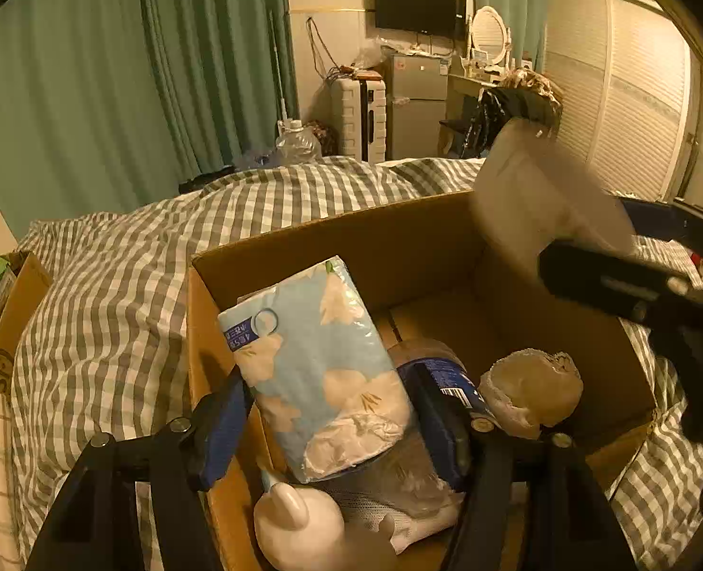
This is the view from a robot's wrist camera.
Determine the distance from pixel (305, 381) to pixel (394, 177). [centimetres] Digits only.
33.8
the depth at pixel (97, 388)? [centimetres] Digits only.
13.0
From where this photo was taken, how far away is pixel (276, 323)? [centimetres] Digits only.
9.6
